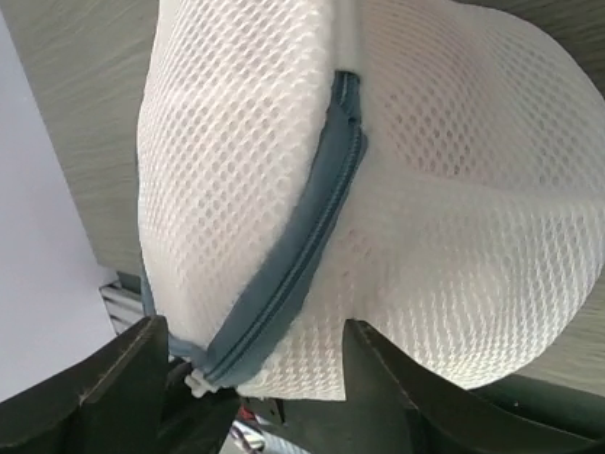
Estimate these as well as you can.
- the laundry bag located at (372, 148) axial distance ahead of gripper: 0.037 meters
- L/R of the laundry bag w.r.t. gripper: right
- fingertips to the zipper: 0.017 meters
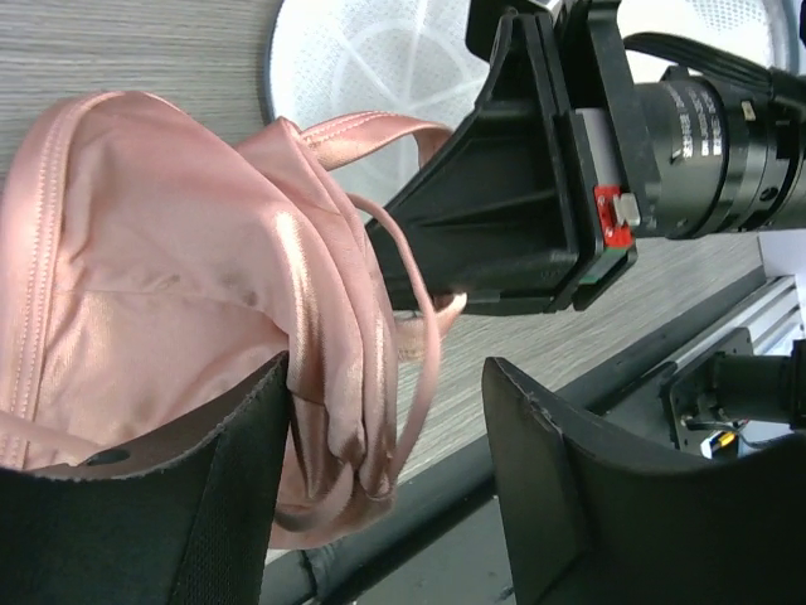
- the bag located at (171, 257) axial distance ahead of gripper: 0.019 meters
- L/R of the bag w.r.t. gripper: left
